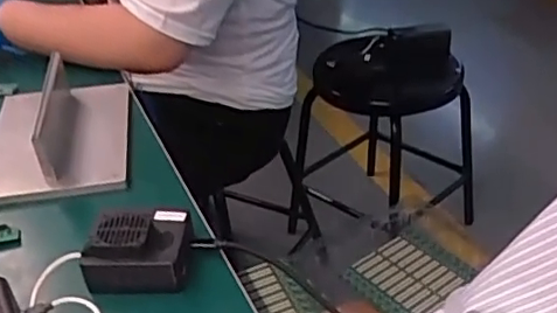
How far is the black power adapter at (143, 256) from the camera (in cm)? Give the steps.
Opposite edges: (80, 252), (190, 252)
Physical span ≈ 8.9 cm
Span in pixels = 190 − 80 = 110 px
Focal length ≈ 650 px
Depth = focal length × physical span / span in pixels = 650 × 8.9 / 110 = 52.6 cm
